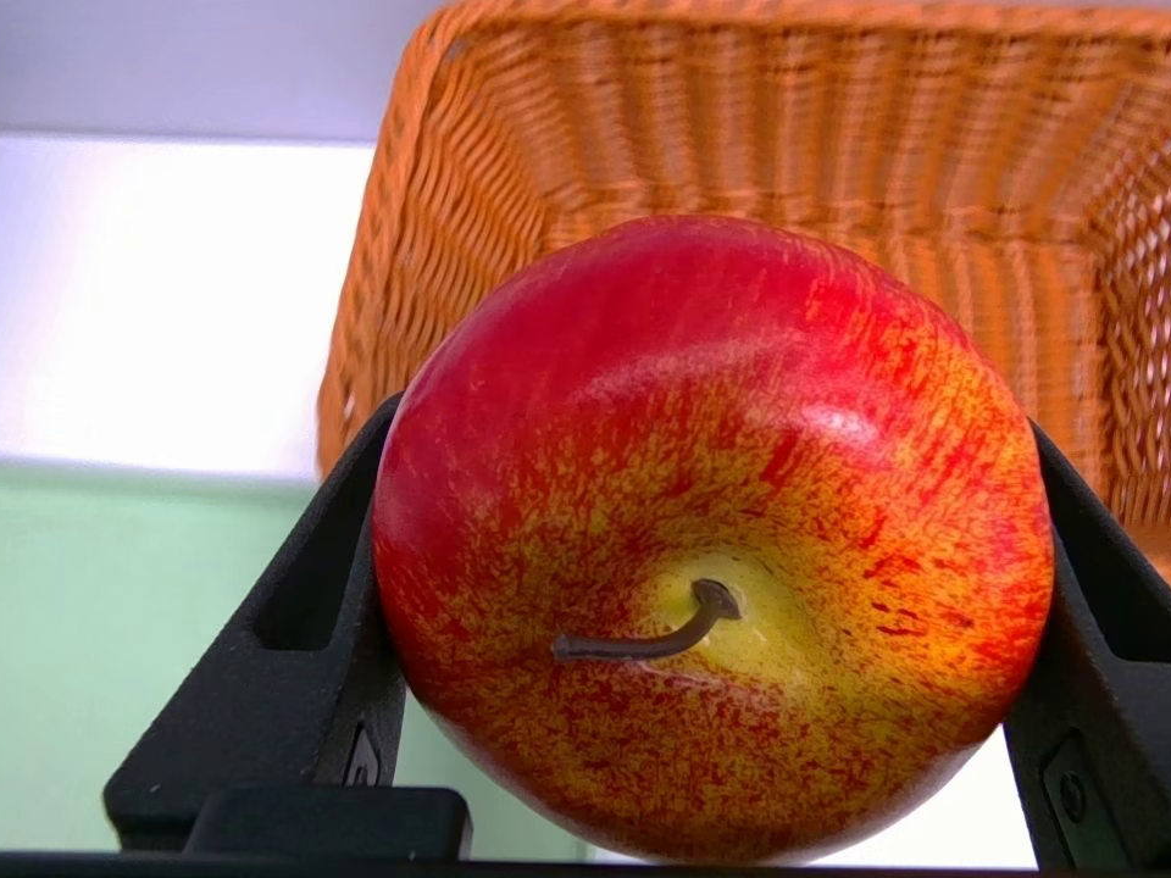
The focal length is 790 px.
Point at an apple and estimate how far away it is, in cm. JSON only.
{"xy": [711, 516], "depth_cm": 7.2}
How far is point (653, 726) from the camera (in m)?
0.08
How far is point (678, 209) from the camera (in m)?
0.33
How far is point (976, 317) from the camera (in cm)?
30.4
